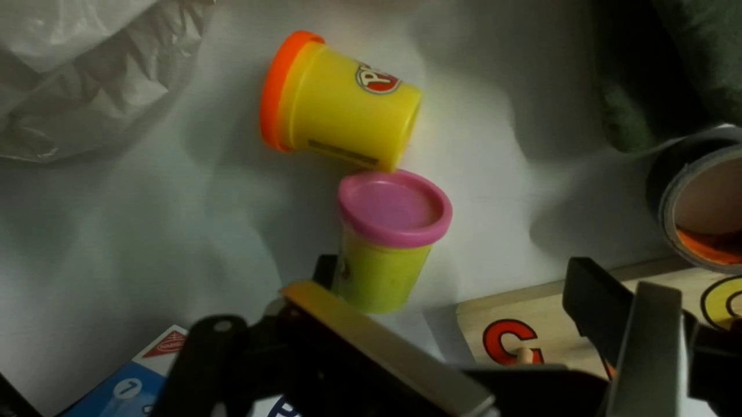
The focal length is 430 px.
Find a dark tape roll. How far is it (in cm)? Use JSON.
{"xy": [699, 160], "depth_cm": 13.7}
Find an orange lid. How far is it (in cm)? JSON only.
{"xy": [302, 36], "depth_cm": 16.7}
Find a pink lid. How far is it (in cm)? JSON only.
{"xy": [395, 206], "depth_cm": 18.3}
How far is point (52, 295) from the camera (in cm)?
36.9
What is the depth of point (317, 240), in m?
0.241
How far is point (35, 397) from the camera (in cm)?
46.1
